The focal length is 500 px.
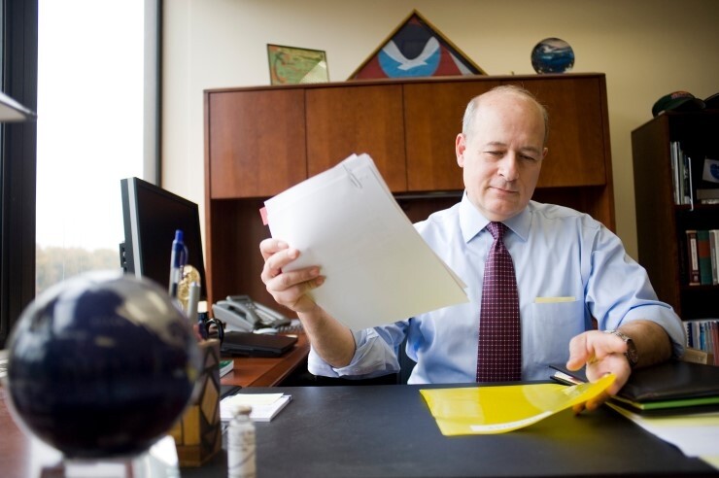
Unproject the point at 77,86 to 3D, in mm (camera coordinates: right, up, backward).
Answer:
(-1182, 637, -2115)

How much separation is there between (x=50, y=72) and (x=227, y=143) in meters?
0.86

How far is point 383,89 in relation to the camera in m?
2.57

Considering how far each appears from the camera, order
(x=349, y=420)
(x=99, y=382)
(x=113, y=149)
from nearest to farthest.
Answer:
1. (x=99, y=382)
2. (x=349, y=420)
3. (x=113, y=149)

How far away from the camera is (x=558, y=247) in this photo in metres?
1.37

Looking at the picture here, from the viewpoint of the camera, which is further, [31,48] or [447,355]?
[31,48]

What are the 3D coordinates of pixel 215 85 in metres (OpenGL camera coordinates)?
(-0.84, 0.89, -2.94)

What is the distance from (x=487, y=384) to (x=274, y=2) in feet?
8.89

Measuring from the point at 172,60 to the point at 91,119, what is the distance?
0.92 m

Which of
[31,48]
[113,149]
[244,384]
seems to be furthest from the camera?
[113,149]

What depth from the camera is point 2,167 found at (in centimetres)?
168

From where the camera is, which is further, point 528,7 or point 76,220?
point 528,7

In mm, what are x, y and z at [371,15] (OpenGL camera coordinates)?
(71, 1306, -2943)

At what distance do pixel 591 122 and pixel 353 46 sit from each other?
1374 millimetres

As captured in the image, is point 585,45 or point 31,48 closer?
point 31,48

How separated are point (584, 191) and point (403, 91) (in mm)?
1126

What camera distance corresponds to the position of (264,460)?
570 millimetres

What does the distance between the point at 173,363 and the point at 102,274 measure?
0.10 m

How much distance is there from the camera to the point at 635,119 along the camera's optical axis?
9.44 feet

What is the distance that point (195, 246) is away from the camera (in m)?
1.61

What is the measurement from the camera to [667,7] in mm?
2900

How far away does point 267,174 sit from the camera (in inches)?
102

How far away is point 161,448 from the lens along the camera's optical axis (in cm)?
62
